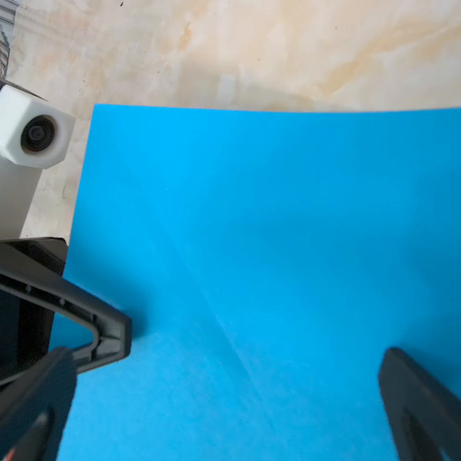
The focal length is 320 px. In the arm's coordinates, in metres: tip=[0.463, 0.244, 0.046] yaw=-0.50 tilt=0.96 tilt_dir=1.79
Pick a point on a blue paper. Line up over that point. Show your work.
Blue paper: at (290, 243)
Where the gripper would land: (271, 359)
Offset right in the image ≈ 0.008 m
Offset up in the image ≈ 0.037 m
Image right, in the arm's axes = (cos(yaw), sin(yaw)) = (cos(-0.50), sin(-0.50)) = (0.878, -0.479)
Image up, in the arm's axes = (-sin(yaw), cos(yaw)) = (0.479, 0.878)
Move = offset right × image right + offset up × image up = 0.008 × (0.878, -0.479) + 0.037 × (0.479, 0.878) = (0.025, 0.029) m
New position = tip + move = (0.463, 0.244) + (0.025, 0.029) = (0.488, 0.273) m
Length of the move = √(0.025² + 0.029²) = 0.038 m
Lined up already (within 0.02 m)? 0.038 ≥ 0.02, so no
